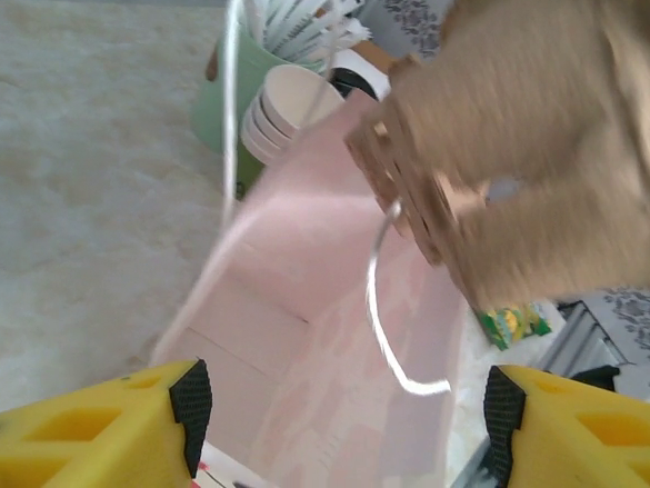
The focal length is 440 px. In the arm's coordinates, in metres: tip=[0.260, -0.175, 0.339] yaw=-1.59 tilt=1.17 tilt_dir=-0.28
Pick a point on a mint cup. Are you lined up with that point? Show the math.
Mint cup: pixel (257, 60)
Where the gripper would land if lowered straight down: below the image
Offset right in the image ≈ 0.001 m
Offset up in the image ≈ 0.350 m
Image right, in the arm's axes = (cos(yaw), sin(yaw)) = (cos(-1.59), sin(-1.59)) = (-0.019, -1.000)
Image up, in the arm's axes = (-sin(yaw), cos(yaw)) = (1.000, -0.019)
Move = offset right × image right + offset up × image up = 0.001 × (-0.019, -1.000) + 0.350 × (1.000, -0.019) = (0.350, -0.008) m
Goal = tip + move = (0.260, -0.175) + (0.350, -0.008) = (0.610, -0.183) m
Length of the move = √(0.350² + (-0.008)²) = 0.350 m
Lined up (within 0.02 m)? 0.350 ≥ 0.02, so no
